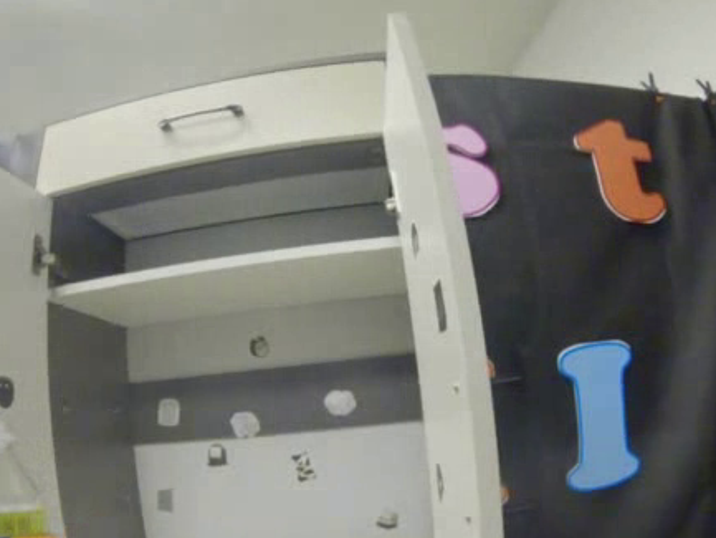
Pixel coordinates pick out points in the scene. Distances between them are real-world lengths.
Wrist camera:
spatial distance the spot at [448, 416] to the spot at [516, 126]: 90.4 centimeters.
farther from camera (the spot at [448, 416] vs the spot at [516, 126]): The spot at [516, 126].
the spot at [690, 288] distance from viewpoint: 99.0 centimeters.
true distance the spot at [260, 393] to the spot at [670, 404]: 79.8 centimeters.
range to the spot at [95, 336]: 75.4 centimeters.
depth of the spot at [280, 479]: 80.1 centimeters.
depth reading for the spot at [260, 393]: 85.1 centimeters.
